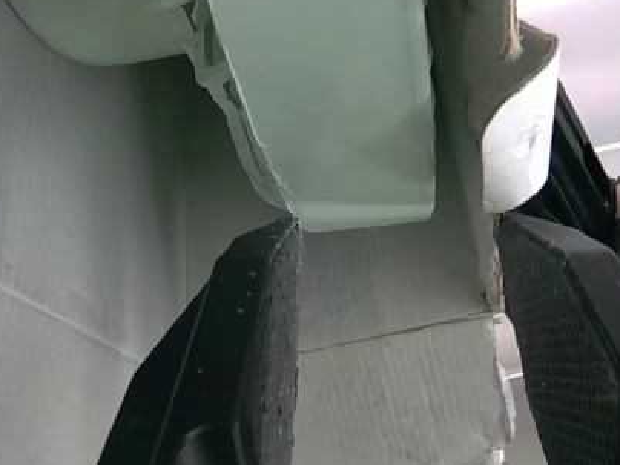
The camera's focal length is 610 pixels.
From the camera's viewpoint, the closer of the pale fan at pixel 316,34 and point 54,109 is the pale fan at pixel 316,34.
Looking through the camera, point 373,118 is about 3.4 inches away.
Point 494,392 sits 5.1 inches from the camera.
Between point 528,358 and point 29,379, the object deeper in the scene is point 29,379.
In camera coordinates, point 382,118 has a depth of 3.4 inches.
